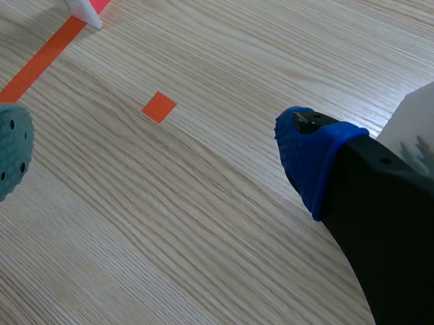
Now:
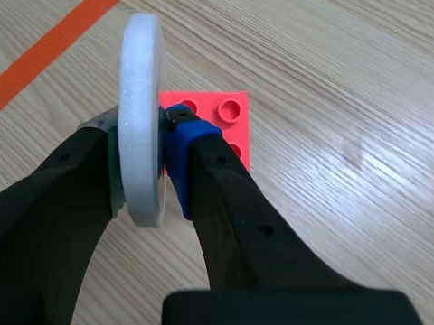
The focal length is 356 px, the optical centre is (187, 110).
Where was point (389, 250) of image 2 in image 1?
[380, 41]
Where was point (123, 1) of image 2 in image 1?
out of view
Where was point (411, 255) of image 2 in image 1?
[396, 42]
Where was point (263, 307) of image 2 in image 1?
on the gripper
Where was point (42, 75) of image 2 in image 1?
out of view
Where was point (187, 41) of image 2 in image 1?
out of view
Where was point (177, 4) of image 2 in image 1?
out of view
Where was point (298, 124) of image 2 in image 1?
out of view
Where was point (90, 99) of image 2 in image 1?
out of view
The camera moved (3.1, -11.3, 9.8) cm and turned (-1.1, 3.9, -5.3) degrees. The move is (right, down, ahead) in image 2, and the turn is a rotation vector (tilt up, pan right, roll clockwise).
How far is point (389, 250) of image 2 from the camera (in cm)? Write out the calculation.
Match in image 1: (380, 41)
Lens distortion: small
With the camera's turn undone = (380, 41) rotated by (1.1, -3.9, 5.3) degrees = (356, 53)
Parallax in y = 53 - 250 = -197 px
Pixels from centre = 53 - 110 = -57 px
Depth = (focal length * move down - pixels from centre * move ahead) / parallax = (356 * (-11.3) - (-57) * 9.8) / (-197) = (-4022.8 - (-558.6)) / (-197) = -3464.2 / (-197) = 17.6 cm
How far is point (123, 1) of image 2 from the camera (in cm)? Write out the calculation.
Match in image 1: out of view, so can't triangulate
Depth by eye ~ 24.5 cm
